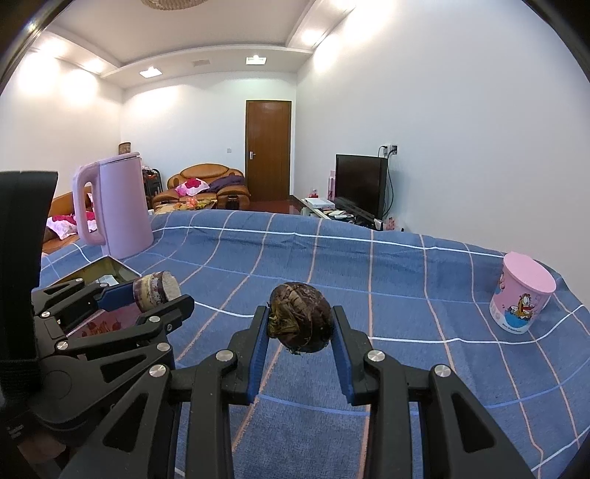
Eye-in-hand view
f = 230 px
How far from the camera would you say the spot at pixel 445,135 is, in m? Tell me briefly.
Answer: Along the camera's viewing axis, the spot at pixel 445,135 is 0.938 meters out.
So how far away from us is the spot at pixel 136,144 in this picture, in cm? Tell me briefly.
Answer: The depth of the spot at pixel 136,144 is 316.8 centimeters.
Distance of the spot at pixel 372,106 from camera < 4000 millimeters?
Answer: yes
